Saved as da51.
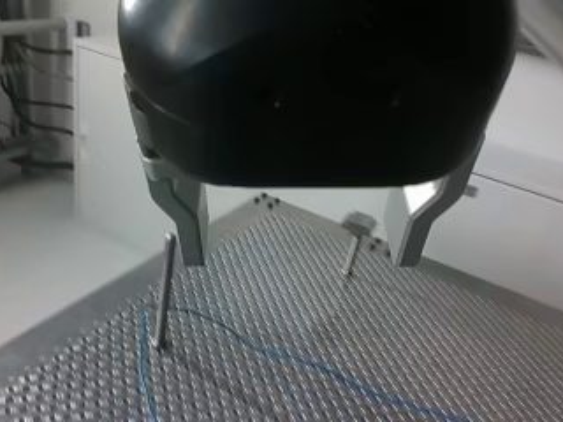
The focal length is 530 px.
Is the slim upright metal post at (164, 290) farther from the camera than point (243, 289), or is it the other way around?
Point (243, 289).
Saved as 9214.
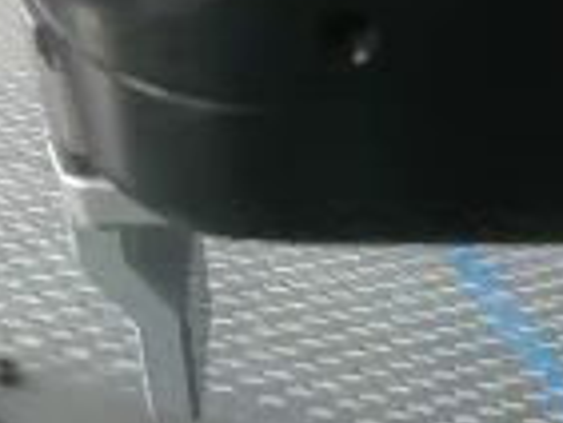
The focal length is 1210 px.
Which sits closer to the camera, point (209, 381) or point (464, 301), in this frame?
Point (209, 381) is closer to the camera.
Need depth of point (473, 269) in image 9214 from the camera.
Somewhere near 0.61 m.
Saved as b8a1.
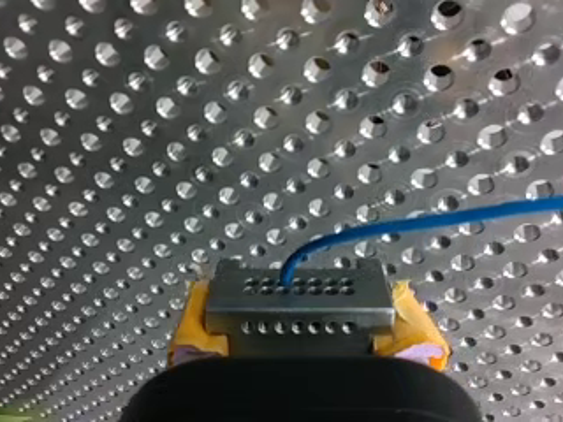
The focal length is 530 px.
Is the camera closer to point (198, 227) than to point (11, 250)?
yes
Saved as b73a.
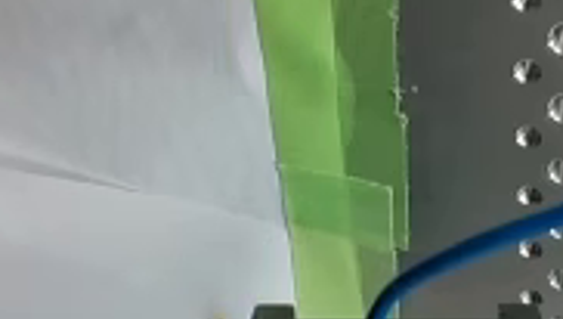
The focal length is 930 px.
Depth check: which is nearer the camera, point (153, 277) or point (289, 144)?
The nearer one is point (289, 144).
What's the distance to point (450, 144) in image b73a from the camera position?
Point (450, 144) in image b73a sits about 0.26 m away.
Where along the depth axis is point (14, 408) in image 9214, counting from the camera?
0.44 m, roughly.
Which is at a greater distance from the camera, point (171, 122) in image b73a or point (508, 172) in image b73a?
That's point (171, 122) in image b73a.
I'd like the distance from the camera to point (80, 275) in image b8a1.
The camera is 0.29 m from point (80, 275) in image b8a1.
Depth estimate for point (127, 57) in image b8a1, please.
Close to 0.20 m.
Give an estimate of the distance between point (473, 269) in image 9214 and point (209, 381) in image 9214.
Roughly 0.19 m in a straight line.
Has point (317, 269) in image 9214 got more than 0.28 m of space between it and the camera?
yes
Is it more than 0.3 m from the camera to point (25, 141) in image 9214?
yes
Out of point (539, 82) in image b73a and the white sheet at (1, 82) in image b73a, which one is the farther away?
That's the white sheet at (1, 82) in image b73a.
